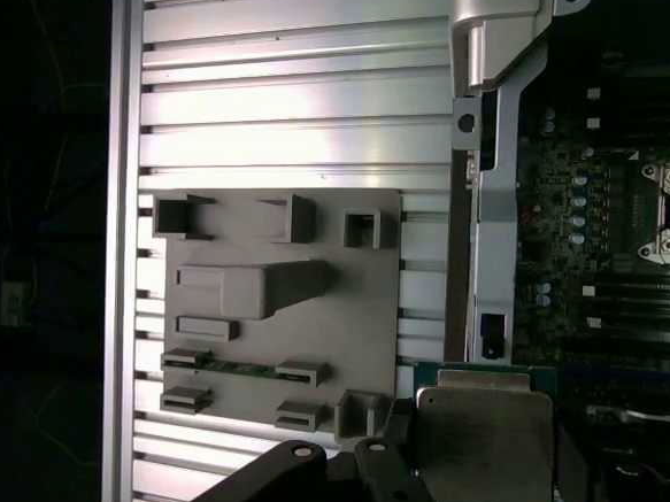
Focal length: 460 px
camera to the cpu at (482,442) distance pls
Answer in a sentence.

The distance between the lens and the cpu at (482,442) is 12.1 centimetres.

camera to the spot at (460,185) distance pls
Answer in a sentence.

The distance between the lens and the spot at (460,185) is 33.4 centimetres.

camera to the spot at (439,299) distance pls
Answer in a sentence.

The distance between the lens and the spot at (439,299) is 35.4 centimetres.

camera to the spot at (335,479) distance pls
Answer in a sentence.

The distance between the lens and the spot at (335,479) is 9.5 centimetres.

camera to the spot at (87,234) distance pls
Answer in a sentence.

The distance between the lens and the spot at (87,234) is 143.0 centimetres.

camera to the spot at (520,409) distance pls
Answer in a sentence.

The distance between the lens and the spot at (520,409) is 12.1 centimetres.

What's the distance to the spot at (175,394) from the camera position? Answer in a sentence.

Measured from the camera, the spot at (175,394) is 39.3 centimetres away.

How far is the spot at (67,70) from where the picture was taken? Answer in a sentence.

The spot at (67,70) lies at roughly 143.2 centimetres from the camera.

